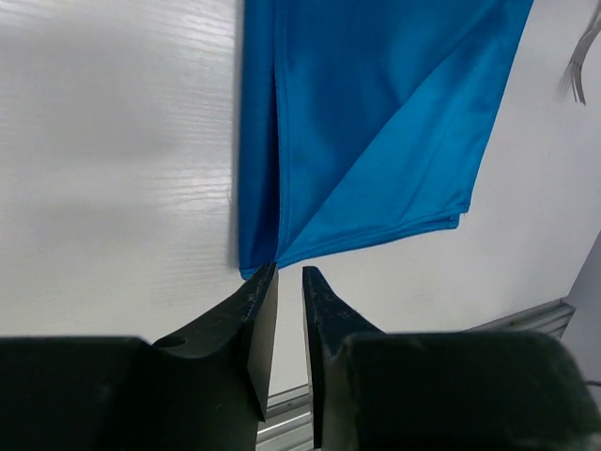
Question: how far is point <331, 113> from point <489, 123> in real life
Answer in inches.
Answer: approx 7.0 in

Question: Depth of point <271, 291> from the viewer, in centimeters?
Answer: Its depth is about 12.5 cm.

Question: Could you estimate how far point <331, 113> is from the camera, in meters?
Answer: I'd say 0.237 m.

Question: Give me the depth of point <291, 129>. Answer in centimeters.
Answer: Approximately 22.6 cm.

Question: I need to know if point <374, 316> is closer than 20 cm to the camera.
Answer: No.

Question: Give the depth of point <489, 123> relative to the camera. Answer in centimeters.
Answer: I'd say 33.0 cm.

